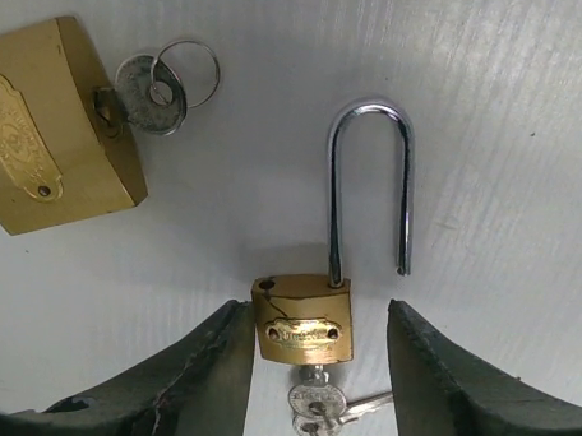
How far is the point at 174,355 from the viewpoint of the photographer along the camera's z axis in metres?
0.10

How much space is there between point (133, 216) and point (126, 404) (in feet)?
0.29

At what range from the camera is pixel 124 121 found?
0.14 meters

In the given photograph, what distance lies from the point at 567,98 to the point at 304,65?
0.224 ft

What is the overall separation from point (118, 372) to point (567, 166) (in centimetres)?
16.1

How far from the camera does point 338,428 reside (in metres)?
0.18

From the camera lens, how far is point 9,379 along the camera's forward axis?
0.608 feet

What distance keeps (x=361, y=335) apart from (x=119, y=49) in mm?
110

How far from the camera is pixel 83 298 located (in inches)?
6.57

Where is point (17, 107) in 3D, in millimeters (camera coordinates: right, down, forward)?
(-65, -26, 124)

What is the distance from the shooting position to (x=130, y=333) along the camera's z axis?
0.17m

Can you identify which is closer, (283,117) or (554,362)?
(283,117)

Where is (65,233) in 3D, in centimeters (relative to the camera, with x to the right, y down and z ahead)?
(-6.9, 0.5, 15.7)

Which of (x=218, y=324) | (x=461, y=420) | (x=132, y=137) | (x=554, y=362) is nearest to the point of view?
(x=461, y=420)

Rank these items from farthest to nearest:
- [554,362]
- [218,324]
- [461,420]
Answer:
[554,362] → [218,324] → [461,420]

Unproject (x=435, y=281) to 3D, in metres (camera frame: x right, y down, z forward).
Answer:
(0.045, 0.020, 0.152)

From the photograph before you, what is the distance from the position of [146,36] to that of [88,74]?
0.056 ft

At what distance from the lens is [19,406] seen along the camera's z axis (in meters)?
0.19

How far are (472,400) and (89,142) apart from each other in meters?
0.10

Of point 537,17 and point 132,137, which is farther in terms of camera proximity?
point 132,137

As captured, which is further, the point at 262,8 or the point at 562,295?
the point at 562,295

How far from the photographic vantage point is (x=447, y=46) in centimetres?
12.4

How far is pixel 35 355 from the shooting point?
0.18m
